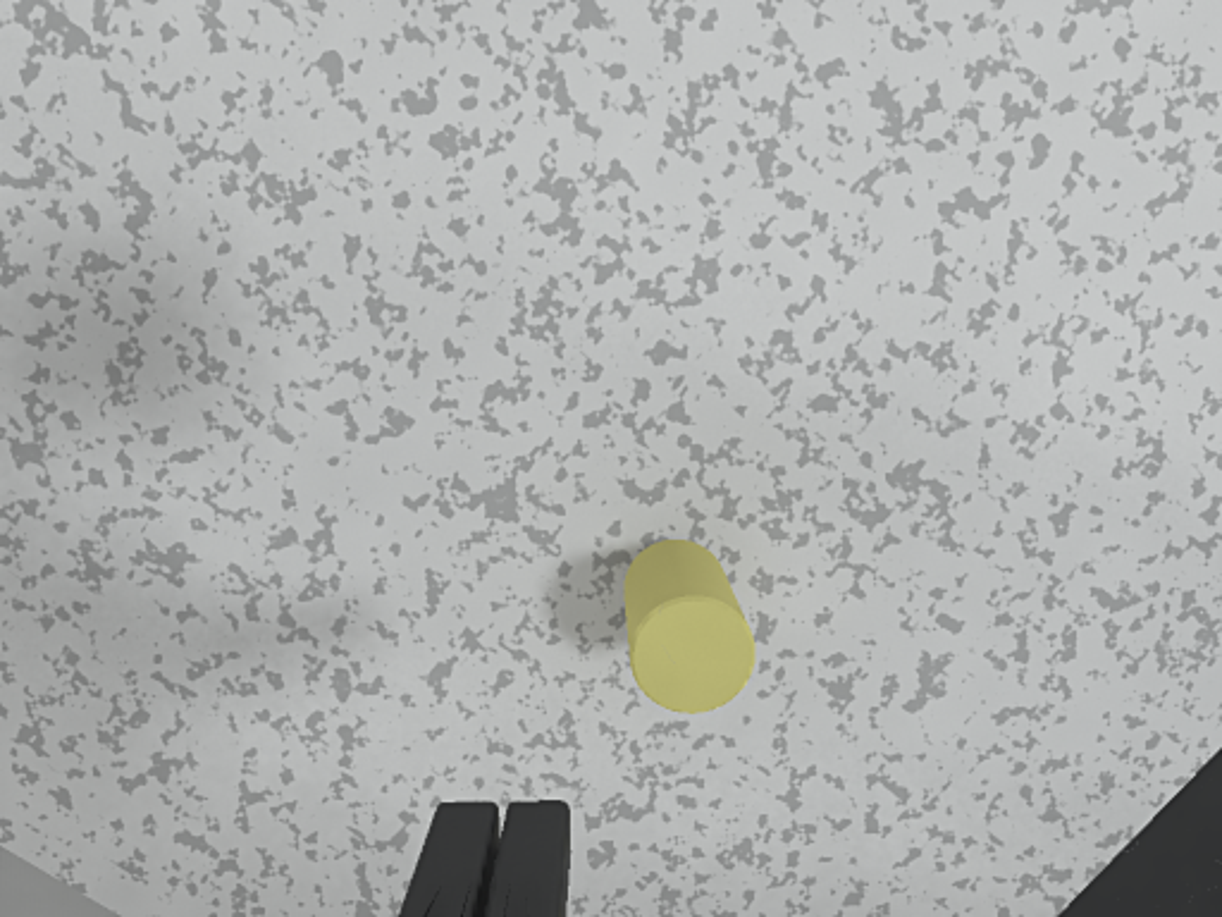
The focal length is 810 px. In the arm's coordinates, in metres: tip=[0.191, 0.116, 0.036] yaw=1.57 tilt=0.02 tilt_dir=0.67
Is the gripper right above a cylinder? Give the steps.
Cylinder: at (686, 629)
Spot straight below the gripper: (548, 580)
Error right in the picture ≈ 0.031 m
Error up in the picture ≈ 0.003 m
Picture right, in the arm's axes = (cos(yaw), sin(yaw)) = (cos(1.57), sin(1.57)) = (0.001, 1.000)
Picture up, in the arm's axes = (-sin(yaw), cos(yaw)) = (-1.000, 0.001)
Move = error right · picture right + error up · picture up = 0.031 · (0.001, 1.000) + 0.003 · (-1.000, 0.001) = (-0.003, 0.031) m
New position = tip + move = (0.191, 0.116) + (-0.003, 0.031) = (0.188, 0.147) m
Length of the move = √((-0.003)² + 0.031²) = 0.031 m
Lined up (within 0.02 m)? 0.031 ≥ 0.02, so no
